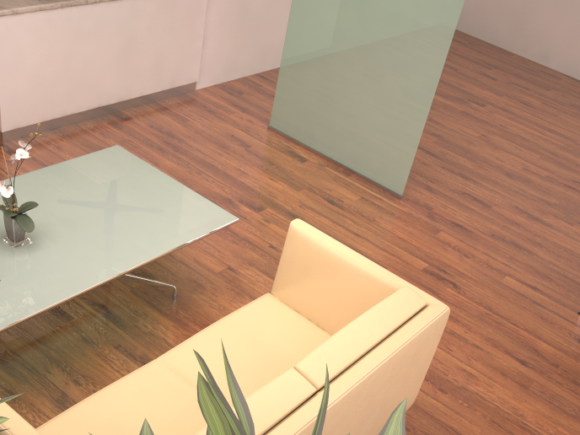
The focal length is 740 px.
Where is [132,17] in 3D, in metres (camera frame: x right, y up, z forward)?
(-1.14, 1.44, 5.70)

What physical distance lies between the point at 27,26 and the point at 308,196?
2.15 metres

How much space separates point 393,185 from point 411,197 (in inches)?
7.1

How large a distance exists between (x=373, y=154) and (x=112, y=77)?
2.04m

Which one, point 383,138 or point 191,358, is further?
point 383,138

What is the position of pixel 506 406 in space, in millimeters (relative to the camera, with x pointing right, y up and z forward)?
(1161, -1009, 3891)

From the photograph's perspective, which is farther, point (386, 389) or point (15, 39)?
point (15, 39)

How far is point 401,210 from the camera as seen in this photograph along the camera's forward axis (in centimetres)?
553

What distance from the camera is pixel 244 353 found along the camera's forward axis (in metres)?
3.23

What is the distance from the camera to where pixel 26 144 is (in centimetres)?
319

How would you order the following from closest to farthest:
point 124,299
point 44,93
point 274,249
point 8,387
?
point 8,387
point 124,299
point 274,249
point 44,93

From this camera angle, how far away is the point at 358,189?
5.68 meters

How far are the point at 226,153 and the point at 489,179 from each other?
7.20 feet

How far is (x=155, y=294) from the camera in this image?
4.15m

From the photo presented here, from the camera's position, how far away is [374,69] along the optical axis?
18.0 feet

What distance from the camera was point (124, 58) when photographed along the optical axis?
19.0 feet

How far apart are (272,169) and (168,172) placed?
0.81m

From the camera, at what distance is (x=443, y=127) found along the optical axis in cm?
702

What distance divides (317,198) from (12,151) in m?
2.13

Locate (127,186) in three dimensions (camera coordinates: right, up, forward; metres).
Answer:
(-0.85, 0.16, 3.98)

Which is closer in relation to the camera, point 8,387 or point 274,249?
point 8,387

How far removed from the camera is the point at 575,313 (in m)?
4.80

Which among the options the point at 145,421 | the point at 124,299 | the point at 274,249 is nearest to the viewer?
the point at 145,421
